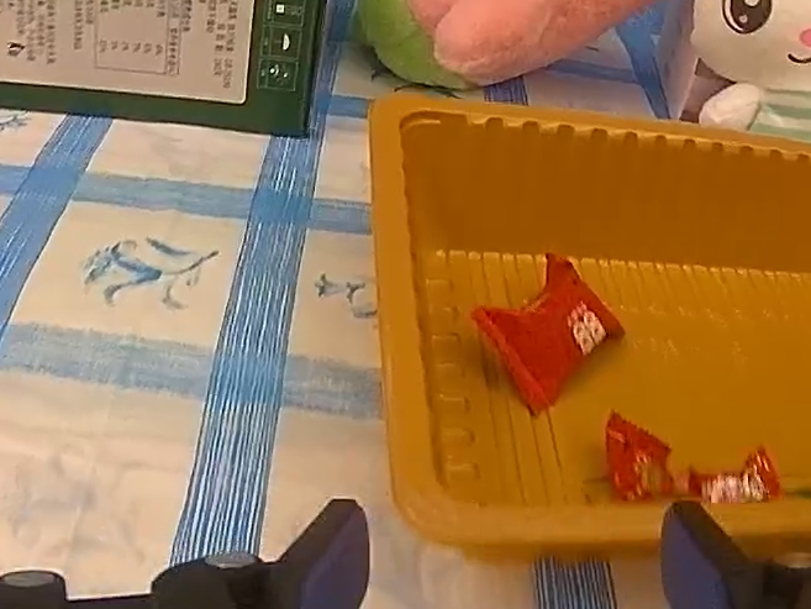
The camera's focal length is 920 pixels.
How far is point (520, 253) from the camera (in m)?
0.420
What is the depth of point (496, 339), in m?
0.351
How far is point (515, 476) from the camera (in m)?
0.329
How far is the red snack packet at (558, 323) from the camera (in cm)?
38.4
